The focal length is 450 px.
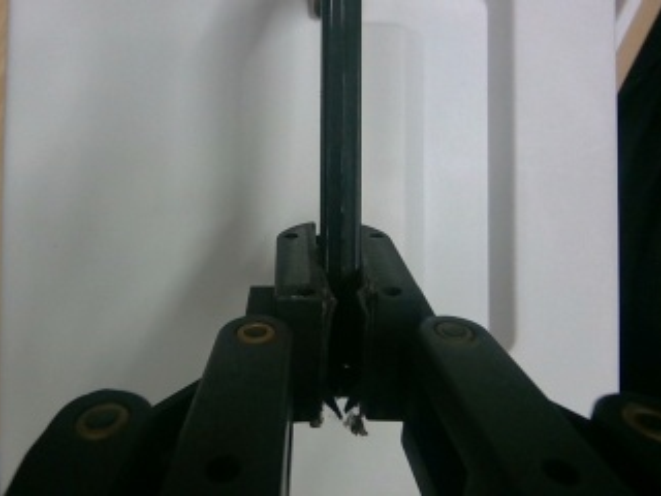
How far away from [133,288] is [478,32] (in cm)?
17.2

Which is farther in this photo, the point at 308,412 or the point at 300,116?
the point at 300,116

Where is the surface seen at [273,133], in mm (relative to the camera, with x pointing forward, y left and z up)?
(175, 23, 45)

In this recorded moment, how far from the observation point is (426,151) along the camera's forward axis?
0.614 feet

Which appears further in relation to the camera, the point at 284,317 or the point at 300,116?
the point at 300,116

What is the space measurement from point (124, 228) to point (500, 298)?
0.510 feet

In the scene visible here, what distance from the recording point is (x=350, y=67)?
9.0 centimetres

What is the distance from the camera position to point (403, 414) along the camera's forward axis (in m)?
0.083

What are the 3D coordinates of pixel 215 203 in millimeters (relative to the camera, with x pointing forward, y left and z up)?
(173, 45, 17)

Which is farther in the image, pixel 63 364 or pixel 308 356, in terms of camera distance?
pixel 63 364

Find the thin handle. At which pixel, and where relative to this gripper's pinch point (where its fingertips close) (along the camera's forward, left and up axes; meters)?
[341,125], offset (-0.024, -0.004, 0.032)

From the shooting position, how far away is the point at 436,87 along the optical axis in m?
0.186

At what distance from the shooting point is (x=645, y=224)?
36.9cm

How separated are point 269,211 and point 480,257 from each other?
0.295 ft

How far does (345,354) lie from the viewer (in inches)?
3.55

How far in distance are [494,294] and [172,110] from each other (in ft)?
0.494

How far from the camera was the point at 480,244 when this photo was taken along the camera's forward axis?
19.4cm

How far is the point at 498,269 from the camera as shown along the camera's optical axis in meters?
0.194

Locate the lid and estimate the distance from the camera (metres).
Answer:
(160, 207), 0.169 metres
